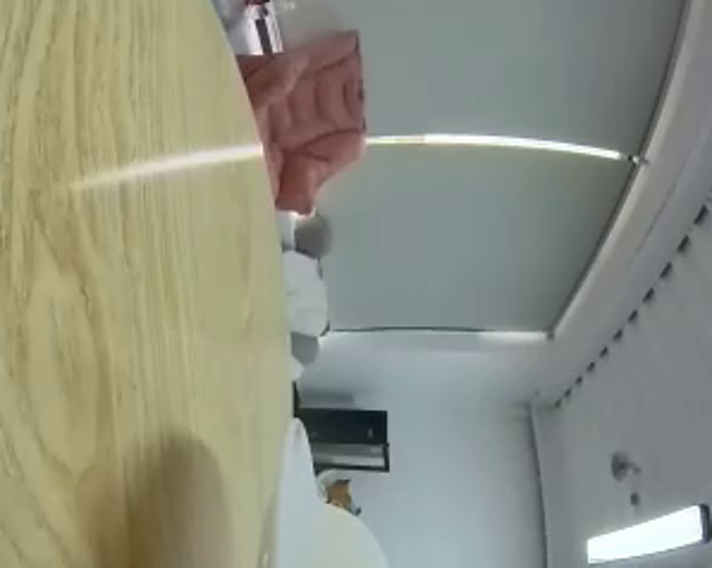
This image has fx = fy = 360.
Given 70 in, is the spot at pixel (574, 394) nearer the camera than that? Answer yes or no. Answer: no
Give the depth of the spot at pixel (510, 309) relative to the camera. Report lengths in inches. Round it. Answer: 121
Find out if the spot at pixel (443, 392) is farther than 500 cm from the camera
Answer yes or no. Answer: no
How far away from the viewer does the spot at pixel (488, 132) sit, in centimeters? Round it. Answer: 210
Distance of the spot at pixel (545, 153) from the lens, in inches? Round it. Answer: 86
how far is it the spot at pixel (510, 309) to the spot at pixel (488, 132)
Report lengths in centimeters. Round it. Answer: 151
